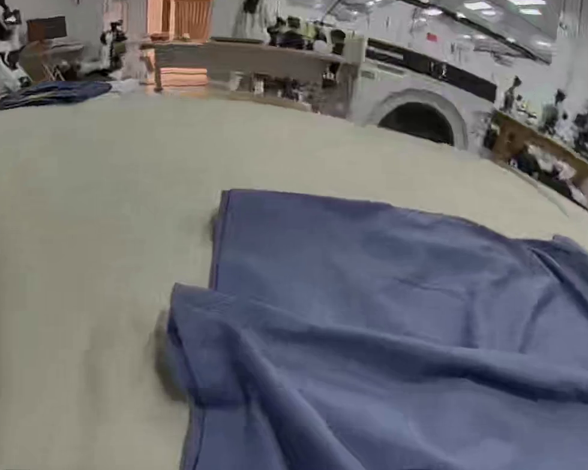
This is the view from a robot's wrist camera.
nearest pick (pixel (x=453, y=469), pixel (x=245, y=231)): pixel (x=453, y=469)
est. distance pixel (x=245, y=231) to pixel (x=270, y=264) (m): 0.037
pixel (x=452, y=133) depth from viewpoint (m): 1.365
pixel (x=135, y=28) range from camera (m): 5.079
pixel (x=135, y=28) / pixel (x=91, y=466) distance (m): 6.809
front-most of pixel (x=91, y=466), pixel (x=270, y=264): pixel (x=91, y=466)
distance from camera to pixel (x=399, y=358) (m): 0.182
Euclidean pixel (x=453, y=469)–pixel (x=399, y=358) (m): 0.073
